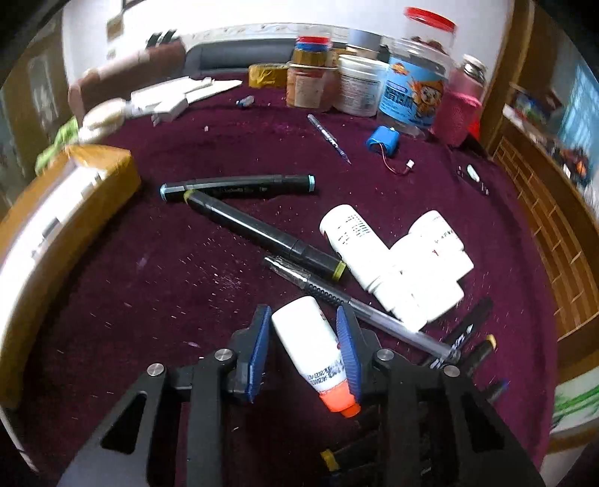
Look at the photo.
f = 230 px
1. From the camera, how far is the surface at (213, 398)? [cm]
5.5cm
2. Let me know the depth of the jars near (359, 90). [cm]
29.8cm
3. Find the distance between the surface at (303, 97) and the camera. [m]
0.308m
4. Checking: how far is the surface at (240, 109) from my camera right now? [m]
0.323m
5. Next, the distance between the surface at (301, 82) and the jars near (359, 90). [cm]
9.5cm
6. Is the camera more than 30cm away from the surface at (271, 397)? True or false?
false
